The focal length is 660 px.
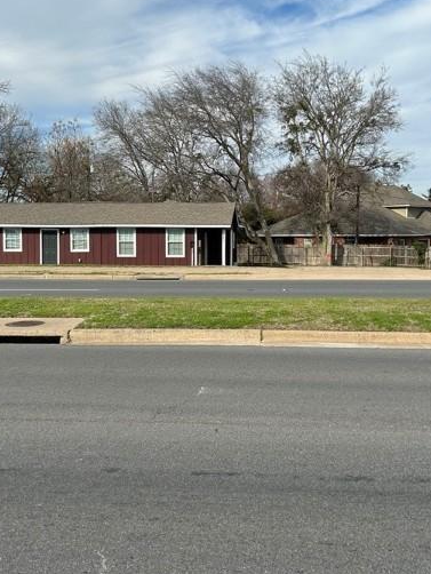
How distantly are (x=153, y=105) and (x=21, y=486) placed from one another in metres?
45.2

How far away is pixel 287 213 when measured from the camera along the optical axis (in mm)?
56098

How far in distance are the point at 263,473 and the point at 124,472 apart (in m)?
1.03

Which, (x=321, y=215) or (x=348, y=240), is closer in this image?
(x=321, y=215)

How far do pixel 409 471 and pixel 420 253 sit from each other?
1473 inches

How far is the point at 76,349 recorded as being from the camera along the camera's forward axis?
10.2m

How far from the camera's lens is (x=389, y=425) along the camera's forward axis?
6106 millimetres

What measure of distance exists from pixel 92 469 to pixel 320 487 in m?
1.69

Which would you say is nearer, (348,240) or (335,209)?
(335,209)

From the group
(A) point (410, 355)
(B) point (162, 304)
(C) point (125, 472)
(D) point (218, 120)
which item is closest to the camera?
(C) point (125, 472)

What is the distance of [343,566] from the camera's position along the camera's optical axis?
3554 millimetres

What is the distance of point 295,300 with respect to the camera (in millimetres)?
14609

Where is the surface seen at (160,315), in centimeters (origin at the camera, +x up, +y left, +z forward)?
(-51, 100, 1210)

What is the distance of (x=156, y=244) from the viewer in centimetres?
3586

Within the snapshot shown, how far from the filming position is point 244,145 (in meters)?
43.5

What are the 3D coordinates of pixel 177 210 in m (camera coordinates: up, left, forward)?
(4.31, 2.13, 37.24)

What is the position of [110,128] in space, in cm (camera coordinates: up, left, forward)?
(1254, 832, 5188)

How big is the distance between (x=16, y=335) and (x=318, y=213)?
3530cm

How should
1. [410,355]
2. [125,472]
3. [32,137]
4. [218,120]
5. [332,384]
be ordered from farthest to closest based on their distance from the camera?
[32,137] > [218,120] > [410,355] > [332,384] > [125,472]

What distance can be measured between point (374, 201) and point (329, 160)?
1019cm

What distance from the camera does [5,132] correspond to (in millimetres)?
49532

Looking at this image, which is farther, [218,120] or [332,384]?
[218,120]

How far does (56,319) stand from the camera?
40.1 ft
